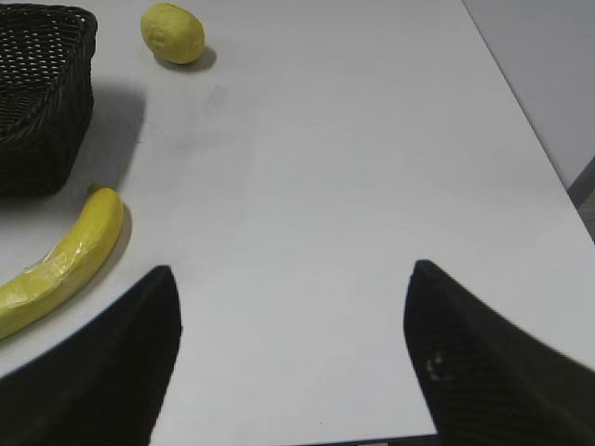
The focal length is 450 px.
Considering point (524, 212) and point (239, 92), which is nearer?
point (524, 212)

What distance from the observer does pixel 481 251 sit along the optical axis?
38.9cm

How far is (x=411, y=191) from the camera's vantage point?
1.402 ft

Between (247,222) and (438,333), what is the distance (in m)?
0.320

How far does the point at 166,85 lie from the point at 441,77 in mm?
314

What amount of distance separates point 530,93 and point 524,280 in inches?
9.18

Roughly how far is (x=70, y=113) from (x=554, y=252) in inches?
16.98

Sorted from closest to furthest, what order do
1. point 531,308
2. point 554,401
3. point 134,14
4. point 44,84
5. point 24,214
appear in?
1. point 554,401
2. point 531,308
3. point 24,214
4. point 44,84
5. point 134,14

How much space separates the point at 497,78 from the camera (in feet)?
1.717

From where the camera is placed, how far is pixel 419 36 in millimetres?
575

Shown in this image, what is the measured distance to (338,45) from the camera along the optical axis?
56.5cm

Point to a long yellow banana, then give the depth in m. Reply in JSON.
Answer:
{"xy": [65, 265], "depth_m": 0.352}

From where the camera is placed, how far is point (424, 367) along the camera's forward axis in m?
0.108

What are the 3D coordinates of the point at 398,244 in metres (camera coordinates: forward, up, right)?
(0.393, -0.033, 0.085)

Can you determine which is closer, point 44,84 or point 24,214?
point 24,214

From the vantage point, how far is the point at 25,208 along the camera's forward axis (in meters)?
0.419

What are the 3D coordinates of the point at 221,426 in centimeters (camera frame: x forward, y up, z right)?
(30.7, -14.8, -5.2)

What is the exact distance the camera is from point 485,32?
578mm
